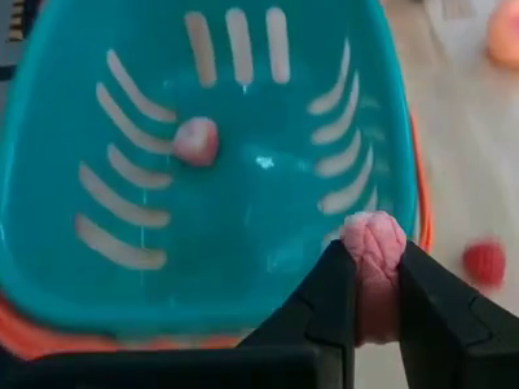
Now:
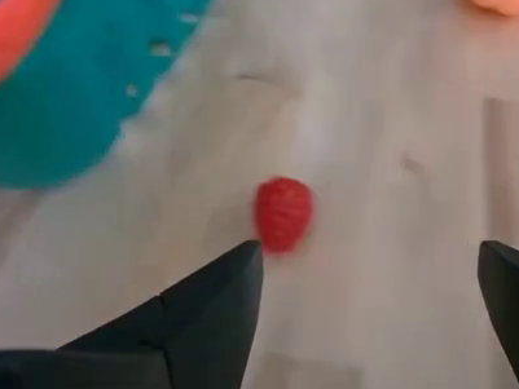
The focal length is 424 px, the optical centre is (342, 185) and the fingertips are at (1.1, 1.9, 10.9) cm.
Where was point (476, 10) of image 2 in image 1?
[507, 68]
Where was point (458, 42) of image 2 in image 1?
[506, 95]
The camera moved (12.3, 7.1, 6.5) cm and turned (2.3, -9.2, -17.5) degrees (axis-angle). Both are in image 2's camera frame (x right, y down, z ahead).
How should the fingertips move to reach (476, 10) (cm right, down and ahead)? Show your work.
Same point in image 1: (507, 68)
Lens distortion: small
Corrected for the turn = (507, 68) rotated by (-2.3, 9.2, 17.5) degrees = (617, 147)
Disparity in x = 617 - 476 = 141 px
Pixels from centre = 617 - 342 = 275 px
Depth = (focal length · move right - pixels from centre · move ahead) / disparity = (424 · 12.3 - 275 · 6.5) / 141 = (5215.2 - 1787.5) / 141 = 3427.7 / 141 = 24.3 cm
Right of the camera = (x - centre x) · depth / focal length = (476 - 342) · 24.3 / 424 = 7.7 cm
Down from the camera = (y - centre y) · depth / focal length = (10 - 185) · 24.3 / 424 = -10.0 cm
From the fingertips = (right, down, depth) - fingertips = (7.7, -10.0, 24.3) - (1.1, 1.9, 10.9) = (6.6, -11.9, 13.4) cm
Between the fingers? no
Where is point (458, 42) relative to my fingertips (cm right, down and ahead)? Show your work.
Same point in image 1: (506, 95)
Lens distortion: small
Corrected for the turn = (506, 95) rotated by (-2.3, 9.2, 17.5) degrees = (607, 174)
Disparity in x = 607 - 458 = 149 px
Pixels from centre = 607 - 342 = 265 px
Depth = (focal length · move right - pixels from centre · move ahead) / disparity = (424 · 12.3 - 265 · 6.5) / 149 = (5215.2 - 1722.5) / 149 = 3492.7 / 149 = 23.4 cm
Right of the camera = (x - centre x) · depth / focal length = (458 - 342) · 23.4 / 424 = 6.4 cm
Down from the camera = (y - centre y) · depth / focal length = (42 - 185) · 23.4 / 424 = -7.9 cm
From the fingertips = (right, down, depth) - fingertips = (6.4, -7.9, 23.4) - (1.1, 1.9, 10.9) = (5.3, -9.8, 12.5) cm
Between the fingers? no
